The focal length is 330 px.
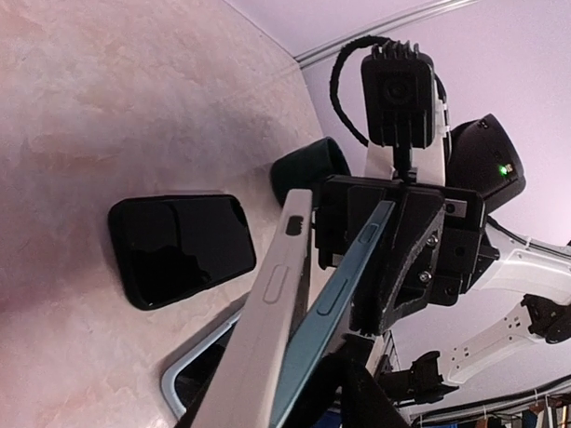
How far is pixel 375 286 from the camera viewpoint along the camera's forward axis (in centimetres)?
12.1

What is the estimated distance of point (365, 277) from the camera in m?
0.12

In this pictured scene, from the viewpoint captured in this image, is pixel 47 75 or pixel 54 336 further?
pixel 47 75

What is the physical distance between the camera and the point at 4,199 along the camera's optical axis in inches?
5.17

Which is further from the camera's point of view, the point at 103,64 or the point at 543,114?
the point at 543,114

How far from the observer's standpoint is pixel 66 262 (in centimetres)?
15.9

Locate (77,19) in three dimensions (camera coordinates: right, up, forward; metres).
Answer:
(-0.170, 0.160, 0.198)

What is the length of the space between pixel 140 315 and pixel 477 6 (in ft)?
3.05

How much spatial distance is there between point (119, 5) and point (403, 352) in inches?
34.83

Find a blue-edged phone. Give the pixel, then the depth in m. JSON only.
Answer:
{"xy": [351, 285], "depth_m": 0.093}

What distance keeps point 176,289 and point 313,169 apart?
23.4 centimetres

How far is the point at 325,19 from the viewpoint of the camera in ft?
2.17

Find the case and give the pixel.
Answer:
(274, 311)

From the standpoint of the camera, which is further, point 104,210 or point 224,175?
point 224,175

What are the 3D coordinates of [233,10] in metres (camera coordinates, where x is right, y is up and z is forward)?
(-0.090, 0.353, 0.492)

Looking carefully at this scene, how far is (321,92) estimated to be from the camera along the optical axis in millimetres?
815

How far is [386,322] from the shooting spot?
12.1cm

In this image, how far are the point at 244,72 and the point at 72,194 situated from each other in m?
0.35

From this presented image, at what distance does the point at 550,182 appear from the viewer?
0.58 m
